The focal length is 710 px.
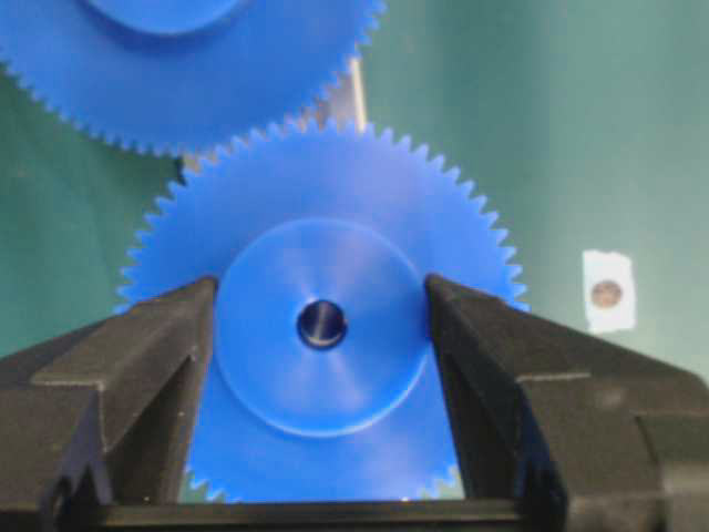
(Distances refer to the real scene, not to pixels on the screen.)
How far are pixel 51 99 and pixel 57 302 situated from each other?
101 mm

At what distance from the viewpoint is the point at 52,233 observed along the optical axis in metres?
0.268

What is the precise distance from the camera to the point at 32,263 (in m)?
0.272

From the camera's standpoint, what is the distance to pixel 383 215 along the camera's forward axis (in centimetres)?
16.1

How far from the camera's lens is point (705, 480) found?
7.4 centimetres

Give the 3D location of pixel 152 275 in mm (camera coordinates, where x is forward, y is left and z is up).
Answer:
(164, 44, -3)

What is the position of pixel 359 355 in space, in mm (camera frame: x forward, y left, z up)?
(158, -4, -21)

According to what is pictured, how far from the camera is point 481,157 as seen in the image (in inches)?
9.94

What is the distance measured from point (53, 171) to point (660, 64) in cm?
22.0

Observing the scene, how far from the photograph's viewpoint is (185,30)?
0.184 m

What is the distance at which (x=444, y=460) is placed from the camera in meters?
0.163

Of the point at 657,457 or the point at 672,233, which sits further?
the point at 672,233

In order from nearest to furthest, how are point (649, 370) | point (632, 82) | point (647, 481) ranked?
1. point (647, 481)
2. point (649, 370)
3. point (632, 82)

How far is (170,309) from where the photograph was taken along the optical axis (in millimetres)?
131

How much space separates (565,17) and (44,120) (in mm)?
187

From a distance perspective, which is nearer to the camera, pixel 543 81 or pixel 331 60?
pixel 331 60

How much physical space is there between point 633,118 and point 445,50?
0.229ft

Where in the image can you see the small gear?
(321, 323)
